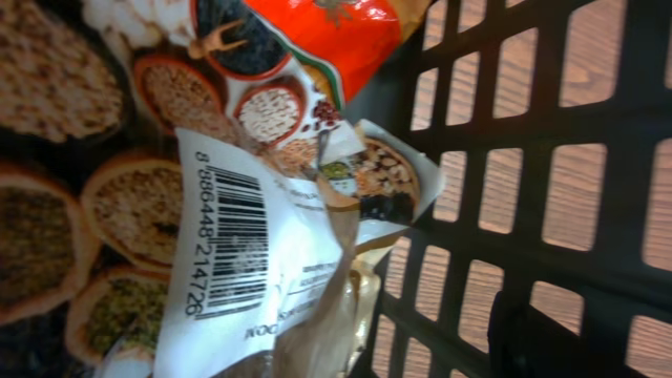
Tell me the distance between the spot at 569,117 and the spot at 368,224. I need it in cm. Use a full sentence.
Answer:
The spot at 368,224 lies at a distance from the spot at 569,117 of about 7.1 cm.
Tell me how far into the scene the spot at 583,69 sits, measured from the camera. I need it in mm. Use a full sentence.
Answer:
From the viewpoint of this photo, the spot at 583,69 is 238 mm away.
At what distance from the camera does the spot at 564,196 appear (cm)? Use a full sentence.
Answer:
The estimated depth of the spot at 564,196 from the camera is 24.0 cm.
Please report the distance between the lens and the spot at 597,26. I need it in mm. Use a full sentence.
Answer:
Along the camera's viewing axis, the spot at 597,26 is 240 mm out.
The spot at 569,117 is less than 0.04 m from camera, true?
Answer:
no
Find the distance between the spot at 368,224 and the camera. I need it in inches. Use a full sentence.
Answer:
The depth of the spot at 368,224 is 5.0 in.
